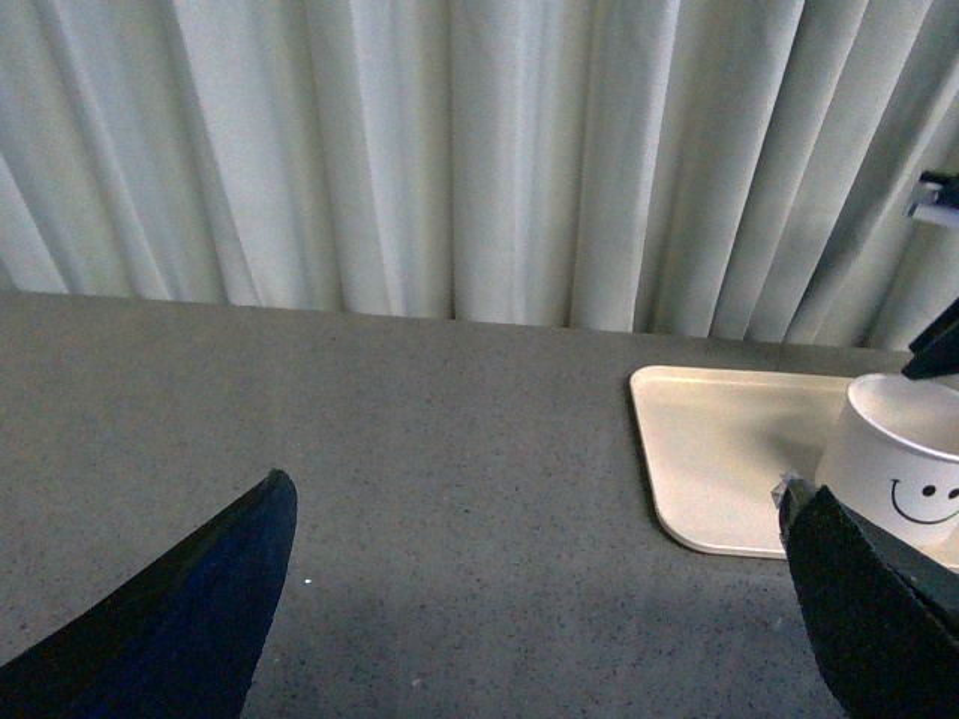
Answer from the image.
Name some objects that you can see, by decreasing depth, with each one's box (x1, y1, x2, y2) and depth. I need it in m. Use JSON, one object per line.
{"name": "gray curtain", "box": [0, 0, 959, 348], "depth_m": 0.548}
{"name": "beige tray", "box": [631, 367, 959, 569], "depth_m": 0.498}
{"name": "white smiley face cup", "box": [815, 374, 959, 545], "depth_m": 0.349}

